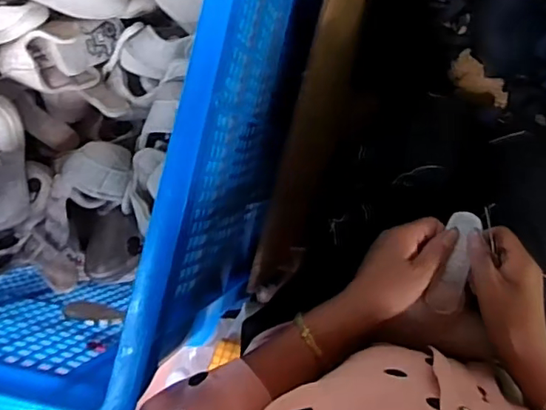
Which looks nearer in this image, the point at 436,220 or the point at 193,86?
the point at 193,86

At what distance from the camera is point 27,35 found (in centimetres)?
65.8

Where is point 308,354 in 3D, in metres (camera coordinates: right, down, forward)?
(0.033, 0.121, 0.455)

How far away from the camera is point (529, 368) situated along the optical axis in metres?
0.421

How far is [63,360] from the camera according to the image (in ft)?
1.707

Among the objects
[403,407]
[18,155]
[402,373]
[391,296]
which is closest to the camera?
[403,407]

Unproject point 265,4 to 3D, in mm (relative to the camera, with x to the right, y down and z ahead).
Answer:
(-7, -213, 548)

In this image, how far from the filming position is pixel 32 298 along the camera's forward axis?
68.6cm

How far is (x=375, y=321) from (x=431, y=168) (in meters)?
0.158

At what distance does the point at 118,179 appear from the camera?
0.662 meters

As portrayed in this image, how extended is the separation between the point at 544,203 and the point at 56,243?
562mm

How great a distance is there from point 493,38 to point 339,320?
2.081 ft

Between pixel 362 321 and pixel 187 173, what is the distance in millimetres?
192

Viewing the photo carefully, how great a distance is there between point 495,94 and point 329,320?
1.993 ft

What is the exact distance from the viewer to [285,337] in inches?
18.19

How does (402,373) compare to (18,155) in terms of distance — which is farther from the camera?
(18,155)

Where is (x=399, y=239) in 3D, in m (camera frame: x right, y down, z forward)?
(0.117, 0.031, 0.478)

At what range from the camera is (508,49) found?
83.6 cm

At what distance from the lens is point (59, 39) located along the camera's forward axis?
2.186ft

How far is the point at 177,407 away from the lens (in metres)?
0.456

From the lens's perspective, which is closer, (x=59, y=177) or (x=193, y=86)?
(x=193, y=86)

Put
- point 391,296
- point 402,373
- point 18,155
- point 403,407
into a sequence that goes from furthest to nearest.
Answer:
point 18,155
point 391,296
point 402,373
point 403,407

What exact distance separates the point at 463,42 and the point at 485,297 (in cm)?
57.9
